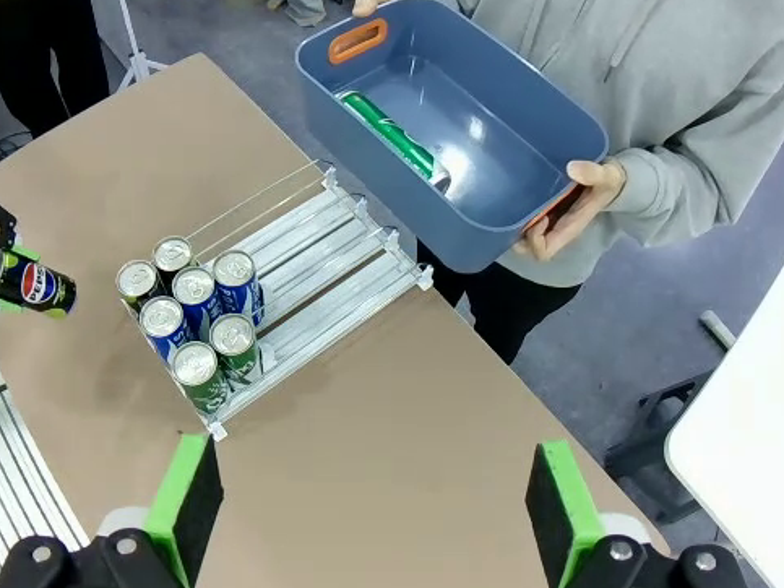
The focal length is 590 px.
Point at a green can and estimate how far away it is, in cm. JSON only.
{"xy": [197, 372], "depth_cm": 62.1}
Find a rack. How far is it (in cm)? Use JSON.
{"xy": [330, 265], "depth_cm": 85.3}
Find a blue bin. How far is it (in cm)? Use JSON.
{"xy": [497, 124], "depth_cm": 67.8}
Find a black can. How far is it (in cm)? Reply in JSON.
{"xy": [13, 275], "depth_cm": 54.2}
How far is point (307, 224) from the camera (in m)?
0.88
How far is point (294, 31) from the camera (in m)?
2.39
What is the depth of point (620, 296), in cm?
193.5
